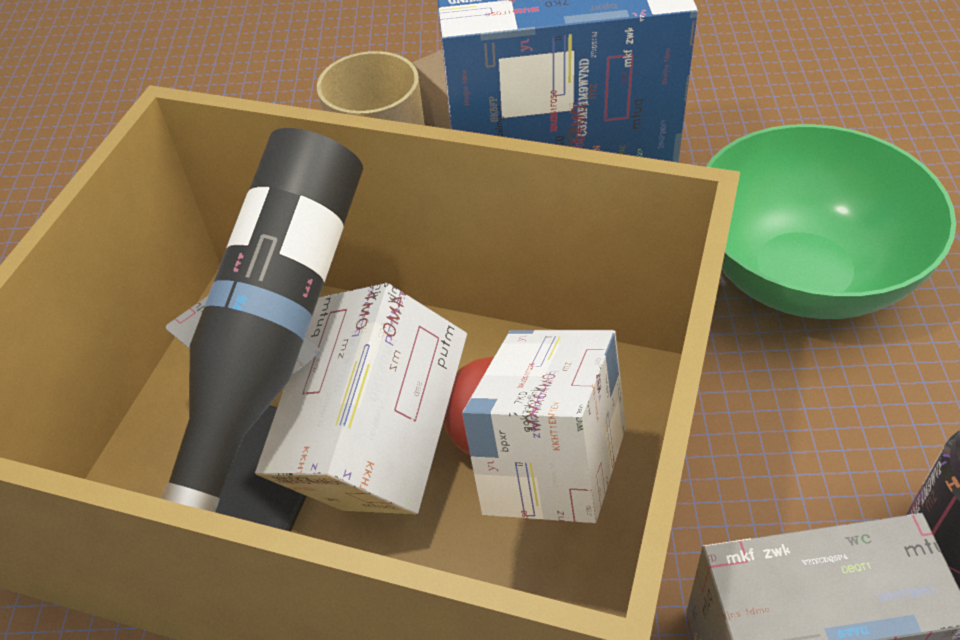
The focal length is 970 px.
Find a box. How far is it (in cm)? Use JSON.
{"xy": [547, 425], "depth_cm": 49.2}
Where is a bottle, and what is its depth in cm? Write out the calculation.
Position in the image: (261, 303)
Opposite edges: (205, 304), (304, 338)
Apparent size = √((304 − 205)² + (338 − 304)²) = 105 px
Physical size ≈ 5.8 cm
Distance = focal length × physical size ÷ apparent size = 970 × 5.8 ÷ 105 = 53.6 cm
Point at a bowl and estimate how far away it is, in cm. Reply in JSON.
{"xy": [831, 220], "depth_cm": 77.1}
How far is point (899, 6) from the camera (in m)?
0.970
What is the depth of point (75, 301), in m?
0.617
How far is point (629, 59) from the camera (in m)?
0.612
